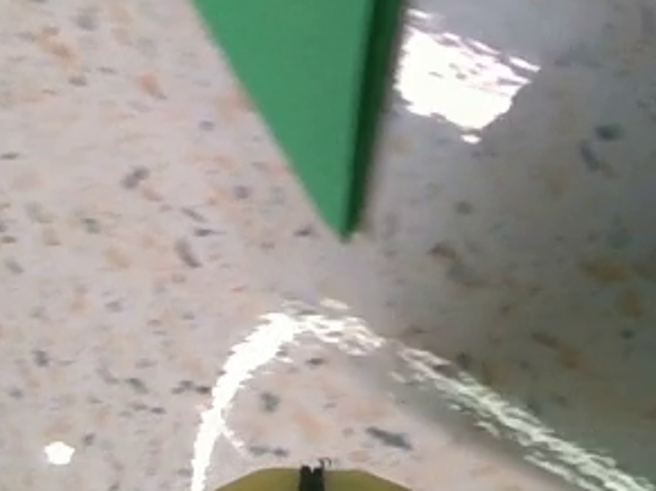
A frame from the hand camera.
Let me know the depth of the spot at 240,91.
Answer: 96 mm.
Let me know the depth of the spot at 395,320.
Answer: 100 mm.
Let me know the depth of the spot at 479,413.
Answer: 100 mm.
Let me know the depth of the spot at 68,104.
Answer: 112 mm.
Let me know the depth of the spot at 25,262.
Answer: 134 mm.
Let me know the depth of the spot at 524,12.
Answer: 75 mm.
